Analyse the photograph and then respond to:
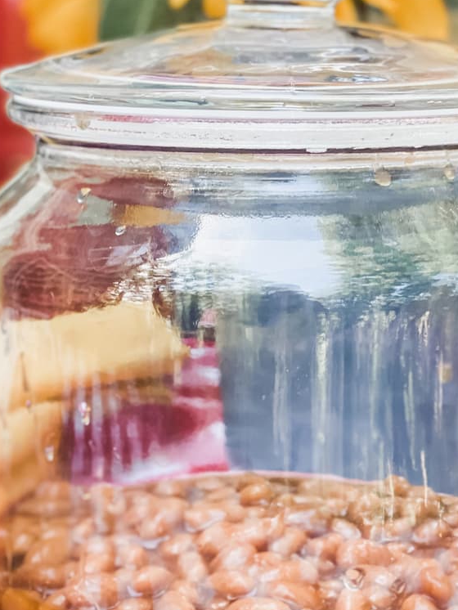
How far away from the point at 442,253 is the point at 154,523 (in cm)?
14

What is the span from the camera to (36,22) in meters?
0.79

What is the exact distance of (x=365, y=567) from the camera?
455 millimetres

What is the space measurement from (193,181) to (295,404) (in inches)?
3.4

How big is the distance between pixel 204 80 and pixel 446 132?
0.28 feet

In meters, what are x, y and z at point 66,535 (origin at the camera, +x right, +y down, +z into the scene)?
(-0.06, 0.09, 0.50)

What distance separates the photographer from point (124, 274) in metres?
0.48

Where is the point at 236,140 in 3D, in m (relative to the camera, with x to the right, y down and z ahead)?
(0.00, -0.06, 0.46)

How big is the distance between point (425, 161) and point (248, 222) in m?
0.07

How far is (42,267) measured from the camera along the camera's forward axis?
505mm

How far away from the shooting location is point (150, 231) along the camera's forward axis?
1.57ft

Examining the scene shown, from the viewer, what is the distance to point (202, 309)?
473 mm

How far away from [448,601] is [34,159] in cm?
24

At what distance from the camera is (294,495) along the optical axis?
490mm

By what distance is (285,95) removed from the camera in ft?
1.46

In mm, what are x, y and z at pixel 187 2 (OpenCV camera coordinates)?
(-21, -156, 702)

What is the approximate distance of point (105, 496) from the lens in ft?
1.65

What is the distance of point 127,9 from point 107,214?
0.24 m
